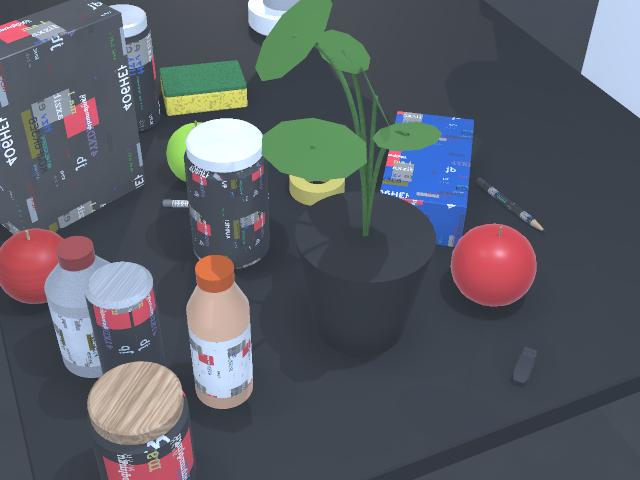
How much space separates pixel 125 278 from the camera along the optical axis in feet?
2.177

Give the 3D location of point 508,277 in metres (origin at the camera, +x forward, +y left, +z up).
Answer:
(0.788, -0.175, -0.035)

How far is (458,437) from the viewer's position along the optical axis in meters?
0.718

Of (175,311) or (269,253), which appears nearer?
(175,311)

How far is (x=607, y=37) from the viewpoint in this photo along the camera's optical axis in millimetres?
2435

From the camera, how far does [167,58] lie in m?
1.202

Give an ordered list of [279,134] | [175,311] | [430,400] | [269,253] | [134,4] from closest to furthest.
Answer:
[279,134], [430,400], [175,311], [269,253], [134,4]

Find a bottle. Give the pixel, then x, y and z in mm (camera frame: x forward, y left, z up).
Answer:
(220, 335), at (675, 79, -76)

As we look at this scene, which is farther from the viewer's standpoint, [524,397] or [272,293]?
[272,293]

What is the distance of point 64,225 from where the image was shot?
914 millimetres

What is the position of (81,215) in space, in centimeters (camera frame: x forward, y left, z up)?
(92.6, 26.0, 2.7)

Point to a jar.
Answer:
(141, 424)

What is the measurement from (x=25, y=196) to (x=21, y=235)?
69 millimetres

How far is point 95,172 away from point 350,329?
347mm

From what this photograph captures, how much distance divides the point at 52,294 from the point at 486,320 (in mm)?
403

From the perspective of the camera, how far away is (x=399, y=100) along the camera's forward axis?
1128mm

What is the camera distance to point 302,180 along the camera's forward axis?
95.7cm

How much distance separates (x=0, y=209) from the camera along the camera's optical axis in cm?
89.6

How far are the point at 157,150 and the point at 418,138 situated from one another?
1.594ft
